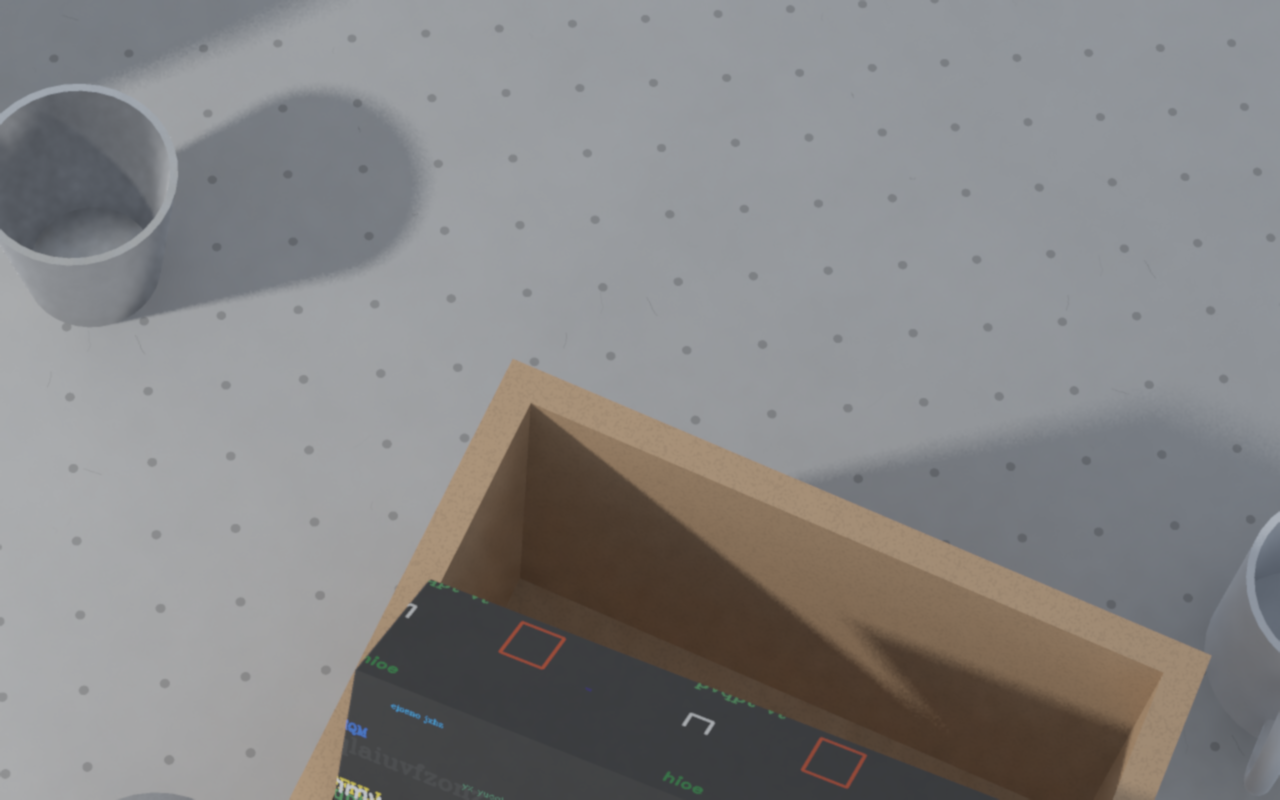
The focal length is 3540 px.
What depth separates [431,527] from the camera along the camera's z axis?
3.944 feet

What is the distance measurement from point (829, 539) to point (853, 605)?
0.05 metres

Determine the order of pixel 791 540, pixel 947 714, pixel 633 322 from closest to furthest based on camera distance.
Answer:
pixel 791 540, pixel 947 714, pixel 633 322

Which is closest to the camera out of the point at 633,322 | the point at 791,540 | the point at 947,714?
the point at 791,540

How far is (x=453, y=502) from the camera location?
1206 mm

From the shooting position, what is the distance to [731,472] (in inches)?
47.89

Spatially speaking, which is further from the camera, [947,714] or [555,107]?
[555,107]

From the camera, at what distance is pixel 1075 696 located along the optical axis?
1245 mm

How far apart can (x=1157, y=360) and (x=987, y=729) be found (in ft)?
0.67

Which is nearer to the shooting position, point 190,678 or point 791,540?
point 791,540

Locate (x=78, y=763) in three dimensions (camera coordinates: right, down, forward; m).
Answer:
(-0.212, 0.137, 1.338)

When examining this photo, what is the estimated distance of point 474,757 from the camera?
1121mm

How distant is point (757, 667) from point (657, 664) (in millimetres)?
40

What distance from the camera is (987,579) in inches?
47.45

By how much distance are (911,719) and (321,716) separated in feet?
0.74

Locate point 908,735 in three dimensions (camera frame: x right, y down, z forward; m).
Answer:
(0.102, 0.127, 1.345)

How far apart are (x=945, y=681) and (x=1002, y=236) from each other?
241 millimetres

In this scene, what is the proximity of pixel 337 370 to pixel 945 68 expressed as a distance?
288 mm

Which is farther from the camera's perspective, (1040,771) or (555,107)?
(555,107)

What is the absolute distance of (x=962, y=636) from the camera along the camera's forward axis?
124.1 centimetres

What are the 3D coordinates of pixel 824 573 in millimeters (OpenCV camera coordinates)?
(65, 61, 1244)

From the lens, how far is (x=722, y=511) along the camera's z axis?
1235 millimetres

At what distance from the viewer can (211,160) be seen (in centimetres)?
144.6
